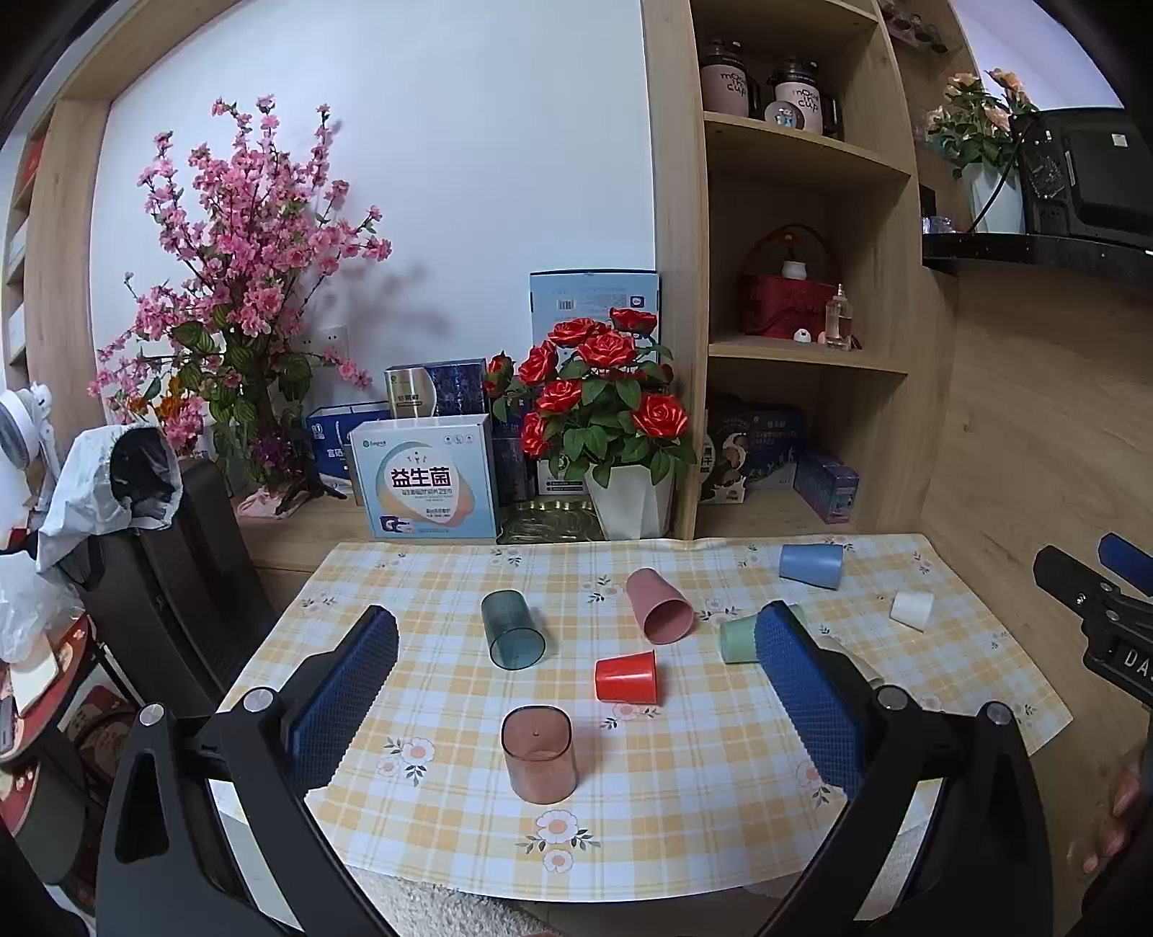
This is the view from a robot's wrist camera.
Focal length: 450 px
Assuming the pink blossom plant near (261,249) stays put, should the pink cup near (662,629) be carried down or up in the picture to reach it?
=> up
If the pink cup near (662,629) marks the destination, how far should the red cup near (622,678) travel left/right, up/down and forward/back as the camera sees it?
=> right by 6.9 cm, up by 1.1 cm, forward by 12.9 cm
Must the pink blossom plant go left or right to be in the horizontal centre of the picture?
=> right
